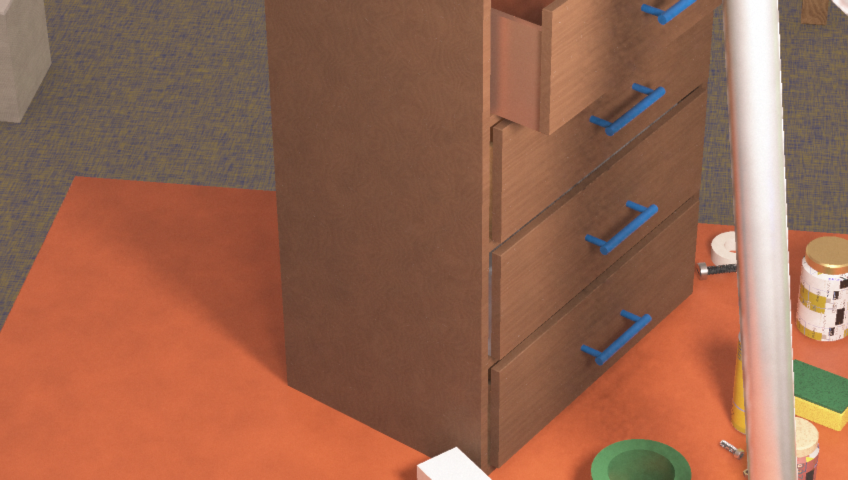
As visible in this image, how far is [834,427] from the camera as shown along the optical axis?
264.8 centimetres

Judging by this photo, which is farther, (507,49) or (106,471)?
(106,471)

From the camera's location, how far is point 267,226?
2.999m

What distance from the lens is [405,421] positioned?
2617 mm

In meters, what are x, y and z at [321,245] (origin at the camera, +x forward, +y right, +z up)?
(2.557, -0.116, -0.006)

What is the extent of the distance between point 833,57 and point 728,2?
9.773 ft

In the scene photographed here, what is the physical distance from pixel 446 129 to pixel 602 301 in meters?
0.407

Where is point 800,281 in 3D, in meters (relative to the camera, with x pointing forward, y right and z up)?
(2.770, 0.463, -0.051)

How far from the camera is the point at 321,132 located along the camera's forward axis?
96.93 inches

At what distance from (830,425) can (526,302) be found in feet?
1.396

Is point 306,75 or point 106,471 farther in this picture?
point 106,471

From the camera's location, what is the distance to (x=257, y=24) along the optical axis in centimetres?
507.1

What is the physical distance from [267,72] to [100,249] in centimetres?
198.1

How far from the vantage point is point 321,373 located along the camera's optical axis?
267.5cm

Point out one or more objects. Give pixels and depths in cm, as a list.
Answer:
- bolt (713, 270): 288.6 cm

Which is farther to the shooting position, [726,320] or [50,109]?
[50,109]

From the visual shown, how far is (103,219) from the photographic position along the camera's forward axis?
3016 millimetres

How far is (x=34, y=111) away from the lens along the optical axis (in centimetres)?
478.6
